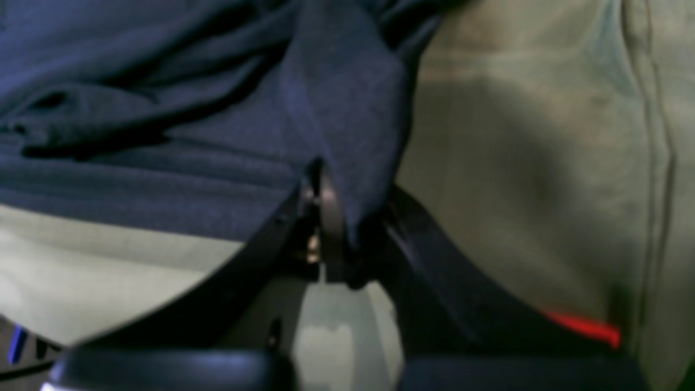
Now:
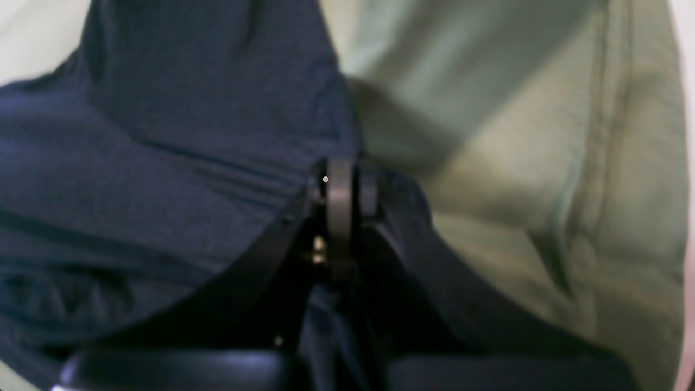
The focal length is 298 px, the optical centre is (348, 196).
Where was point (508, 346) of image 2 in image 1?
on the gripper
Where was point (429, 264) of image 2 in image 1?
on the gripper
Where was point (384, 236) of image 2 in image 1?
on the gripper
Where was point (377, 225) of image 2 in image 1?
on the gripper
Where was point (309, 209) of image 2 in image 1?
on the gripper
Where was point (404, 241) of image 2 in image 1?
on the gripper
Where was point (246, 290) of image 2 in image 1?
on the gripper
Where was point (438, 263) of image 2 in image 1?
on the gripper
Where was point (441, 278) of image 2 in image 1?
on the gripper
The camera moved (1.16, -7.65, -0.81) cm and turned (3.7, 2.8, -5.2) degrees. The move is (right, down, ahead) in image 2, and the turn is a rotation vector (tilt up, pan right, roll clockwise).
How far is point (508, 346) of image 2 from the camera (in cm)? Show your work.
Match in image 1: it moves with the camera, so can't triangulate
Depth by eye: about 4.8 cm
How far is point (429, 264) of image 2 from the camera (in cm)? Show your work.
Match in image 1: it moves with the camera, so can't triangulate
Depth by eye: about 6.6 cm
